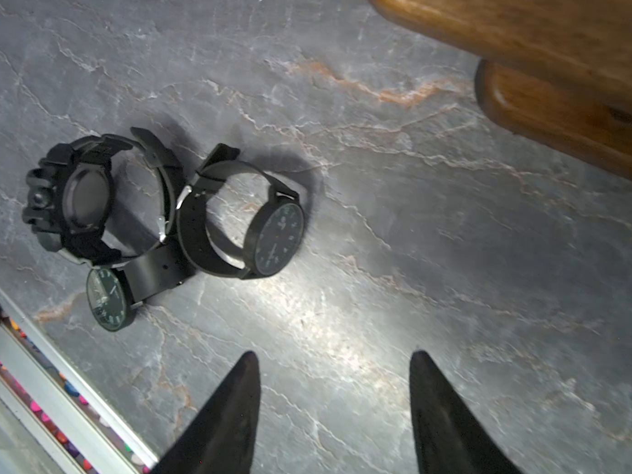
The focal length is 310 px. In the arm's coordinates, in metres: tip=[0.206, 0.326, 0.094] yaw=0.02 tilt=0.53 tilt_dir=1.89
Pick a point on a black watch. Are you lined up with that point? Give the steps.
Black watch: pixel (273, 237)
Where the gripper would land: (358, 298)
Gap right in the image ≈ -0.040 m
Gap up in the image ≈ 0.034 m
Image right, in the arm's axes = (cos(yaw), sin(yaw)) = (cos(0.02), sin(0.02)) = (1.000, 0.020)
Image up, in the arm's axes = (-sin(yaw), cos(yaw)) = (-0.020, 1.000)
Move = gap right × image right + gap up × image up = -0.040 × (1.000, 0.020) + 0.034 × (-0.020, 1.000) = (-0.041, 0.033) m
Target = tip + move = (0.206, 0.326) + (-0.041, 0.033) = (0.165, 0.359) m
Distance to move = √((-0.041)² + 0.033²) = 0.053 m
Lined up (within 0.02 m)? 0.053 ≥ 0.02, so no
